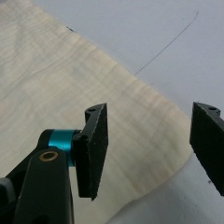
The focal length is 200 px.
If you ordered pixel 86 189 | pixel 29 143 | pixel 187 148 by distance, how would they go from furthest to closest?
pixel 29 143 → pixel 187 148 → pixel 86 189

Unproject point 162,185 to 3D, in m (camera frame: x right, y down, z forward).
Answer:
(0.031, 0.045, 0.124)

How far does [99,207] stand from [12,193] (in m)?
0.073

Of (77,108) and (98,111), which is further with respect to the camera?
(77,108)

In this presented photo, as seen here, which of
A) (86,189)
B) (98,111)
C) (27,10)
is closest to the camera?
(86,189)

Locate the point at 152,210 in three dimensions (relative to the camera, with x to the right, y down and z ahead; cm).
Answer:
(2.4, 5.8, 11.8)

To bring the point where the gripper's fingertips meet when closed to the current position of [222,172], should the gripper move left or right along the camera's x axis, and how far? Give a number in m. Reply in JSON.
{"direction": "right", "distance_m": 0.021}

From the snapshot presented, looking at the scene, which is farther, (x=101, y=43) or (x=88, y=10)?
(x=88, y=10)

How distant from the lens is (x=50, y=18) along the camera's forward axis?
24.0 centimetres

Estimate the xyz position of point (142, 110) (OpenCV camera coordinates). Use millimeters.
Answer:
(23, -1, 152)

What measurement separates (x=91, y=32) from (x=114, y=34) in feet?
0.083

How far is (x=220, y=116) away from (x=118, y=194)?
87mm

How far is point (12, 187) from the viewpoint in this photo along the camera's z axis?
0.219 ft

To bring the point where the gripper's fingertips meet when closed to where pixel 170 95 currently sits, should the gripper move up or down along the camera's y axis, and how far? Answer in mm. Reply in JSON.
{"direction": "up", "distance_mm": 19}

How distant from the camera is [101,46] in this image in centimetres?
19.7

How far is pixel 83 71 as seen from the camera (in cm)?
18.6

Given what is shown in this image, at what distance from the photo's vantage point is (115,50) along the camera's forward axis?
18.9 cm

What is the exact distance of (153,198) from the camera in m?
0.121

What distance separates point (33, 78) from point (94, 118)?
0.430 ft

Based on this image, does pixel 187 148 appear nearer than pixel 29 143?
Yes

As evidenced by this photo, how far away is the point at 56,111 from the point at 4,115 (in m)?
0.050

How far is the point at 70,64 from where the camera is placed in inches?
7.66

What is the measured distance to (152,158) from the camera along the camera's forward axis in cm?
13.3

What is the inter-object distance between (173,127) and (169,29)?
0.101m

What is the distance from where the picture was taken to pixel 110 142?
146 millimetres

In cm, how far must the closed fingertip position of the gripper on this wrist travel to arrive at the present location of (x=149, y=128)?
3.4

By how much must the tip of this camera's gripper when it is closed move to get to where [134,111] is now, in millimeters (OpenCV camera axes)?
(-1, -7, 42)
